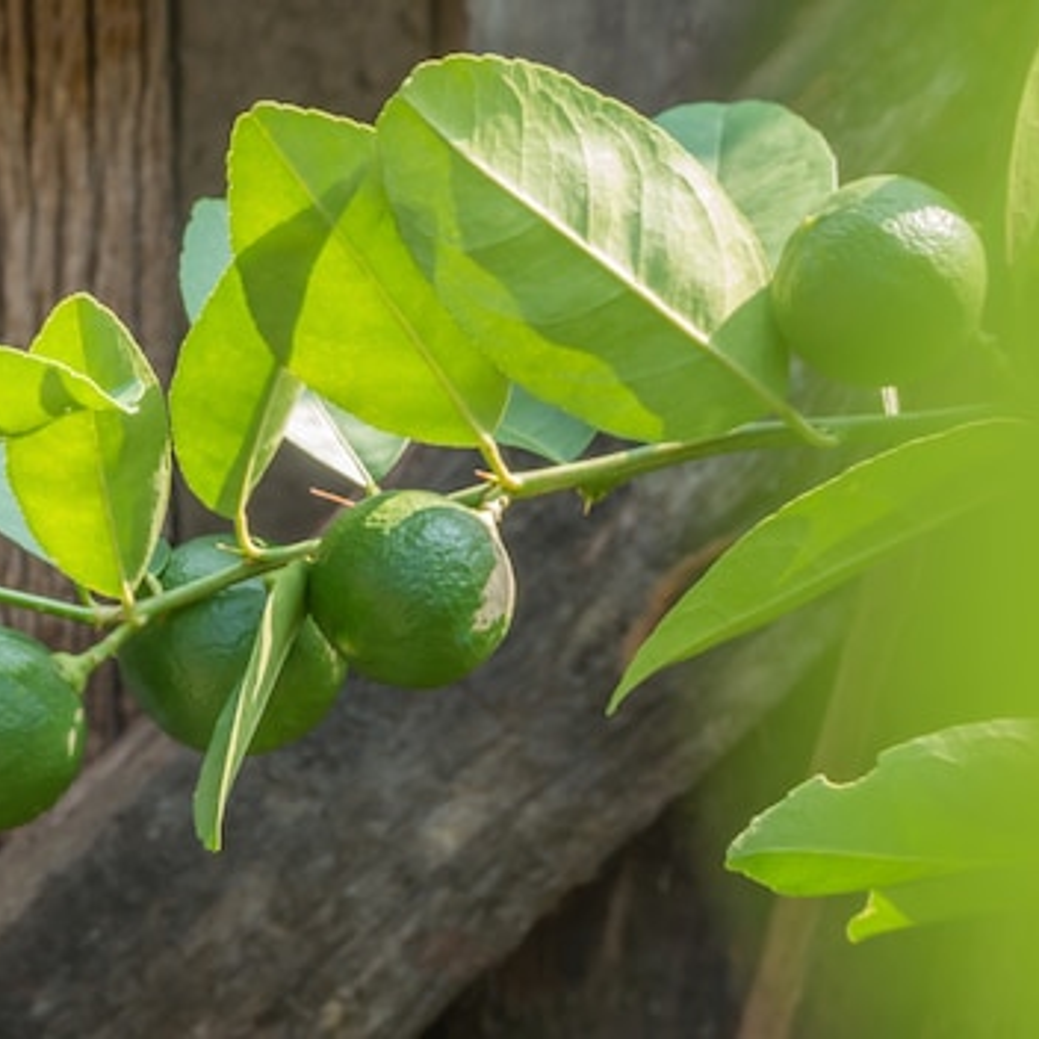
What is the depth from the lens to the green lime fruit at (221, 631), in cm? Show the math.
Edges: (166, 557), (321, 719)
True size across the line of sight: about 4.0 cm
Apparent size = sqrt((321 - 166)^2 + (719 - 557)^2) = 224 px
Focal length: about 6480 px
Depth = focal length * true size / apparent size = 6480 * 4.0 / 224 = 115.7 cm
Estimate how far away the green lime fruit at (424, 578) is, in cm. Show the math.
Edges: (306, 589), (515, 589)
True size across the line of sight: about 3.7 cm
Apparent size = 515 - 306 = 209 px
Depth = focal length * true size / apparent size = 6480 * 3.7 / 209 = 114.7 cm
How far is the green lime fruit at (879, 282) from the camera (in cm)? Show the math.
Edges: (771, 283), (988, 283)
True size across the line of sight: about 3.7 cm
Apparent size = 988 - 771 = 217 px
Depth = focal length * true size / apparent size = 6480 * 3.7 / 217 = 110.5 cm
